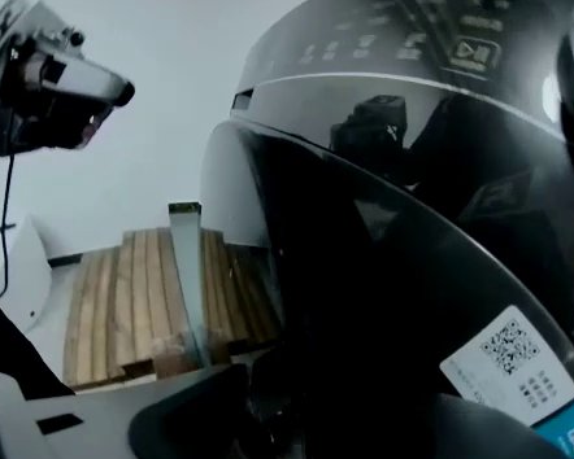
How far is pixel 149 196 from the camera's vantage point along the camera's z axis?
1.232m

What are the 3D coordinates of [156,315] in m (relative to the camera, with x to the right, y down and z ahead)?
(-0.603, 0.373, 0.735)

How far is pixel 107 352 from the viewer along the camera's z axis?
51.8 centimetres

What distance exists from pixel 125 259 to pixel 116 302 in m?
0.314

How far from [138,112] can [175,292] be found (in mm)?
1099

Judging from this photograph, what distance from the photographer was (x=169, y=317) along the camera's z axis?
2.452 feet

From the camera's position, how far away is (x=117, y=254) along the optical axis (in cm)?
107.0

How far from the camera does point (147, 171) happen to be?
45.50 inches

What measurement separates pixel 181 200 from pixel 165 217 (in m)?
0.179

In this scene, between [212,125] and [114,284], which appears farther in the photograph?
[212,125]

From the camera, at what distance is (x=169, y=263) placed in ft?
3.366

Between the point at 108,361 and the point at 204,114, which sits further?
the point at 204,114

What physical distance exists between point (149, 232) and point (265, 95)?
1393mm

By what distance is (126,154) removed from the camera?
1041 mm

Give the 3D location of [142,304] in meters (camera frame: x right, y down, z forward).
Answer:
(-0.699, 0.330, 0.761)

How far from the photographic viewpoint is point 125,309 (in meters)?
0.706

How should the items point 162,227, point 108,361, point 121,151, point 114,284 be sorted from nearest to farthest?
point 108,361 < point 114,284 < point 121,151 < point 162,227
